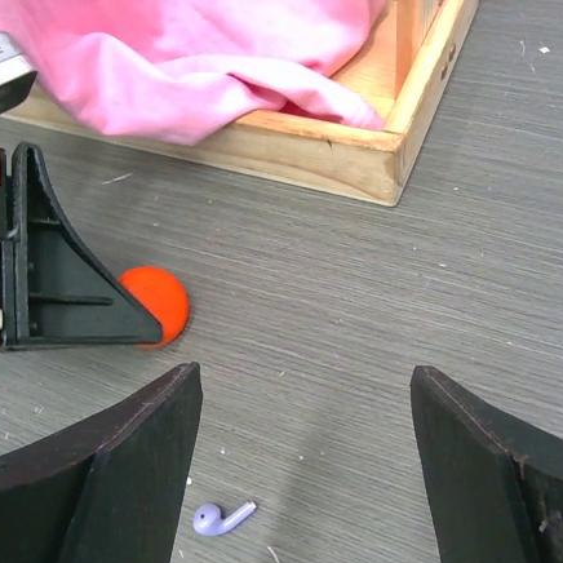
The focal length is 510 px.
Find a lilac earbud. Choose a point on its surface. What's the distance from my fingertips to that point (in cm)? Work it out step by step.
Where the fingertips would meet: at (304, 376), depth ≈ 14.9 cm
Lilac earbud: at (208, 522), depth ≈ 25.8 cm
Ahead = object depth - fingertip depth = 25.8 - 14.9 = 10.9 cm
Right of the fingertips ≈ -5.1 cm
Down from the fingertips ≈ 8.8 cm
Distance = √(ahead² + right² + down²) = √(10.9² + (-5.1)² + 8.8²) = 14.9 cm
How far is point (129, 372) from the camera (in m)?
0.314
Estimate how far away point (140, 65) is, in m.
0.312
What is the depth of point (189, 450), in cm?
13.8
